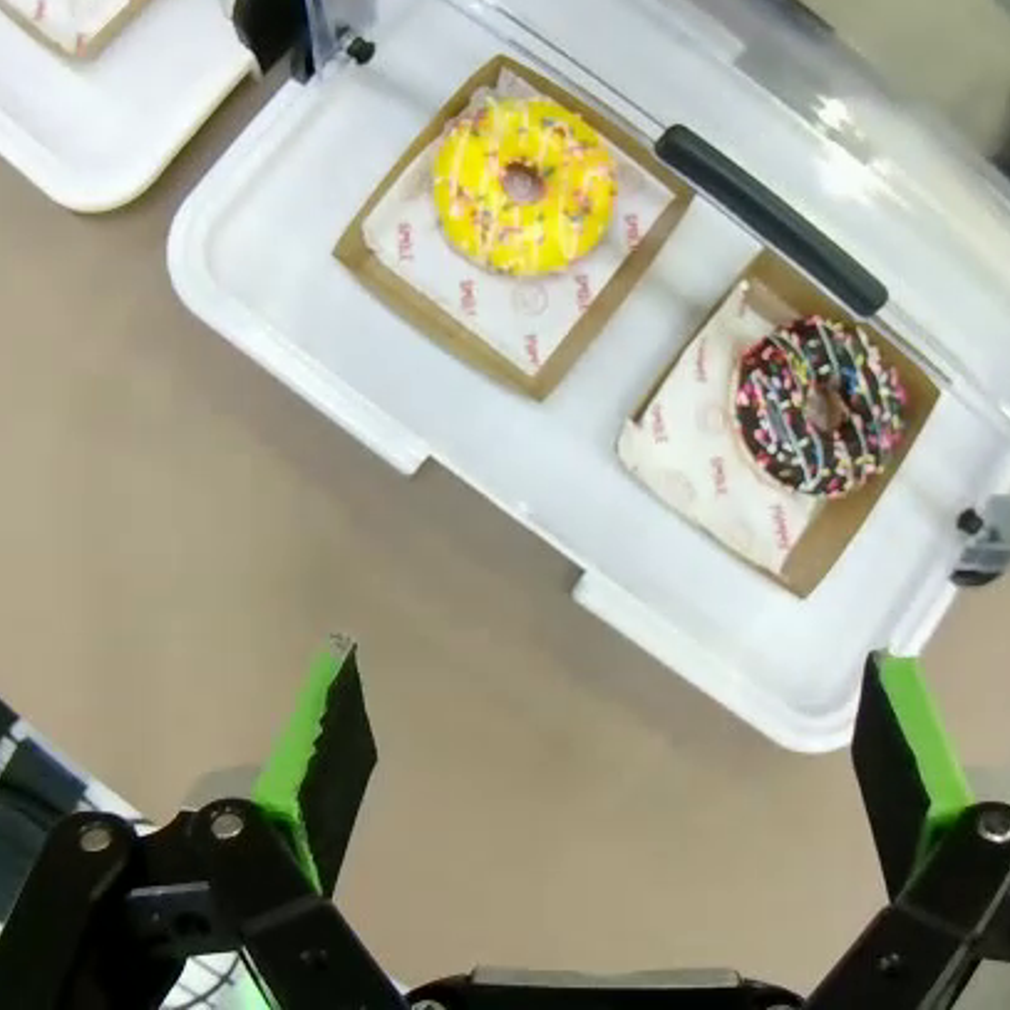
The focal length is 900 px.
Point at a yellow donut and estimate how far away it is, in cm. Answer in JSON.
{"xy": [527, 184], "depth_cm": 45.5}
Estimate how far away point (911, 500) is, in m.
0.49
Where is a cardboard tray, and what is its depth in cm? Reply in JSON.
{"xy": [395, 291], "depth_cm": 44.6}
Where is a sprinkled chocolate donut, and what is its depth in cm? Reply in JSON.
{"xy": [812, 363], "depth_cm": 45.0}
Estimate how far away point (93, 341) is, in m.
0.43
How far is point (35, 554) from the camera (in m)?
0.42
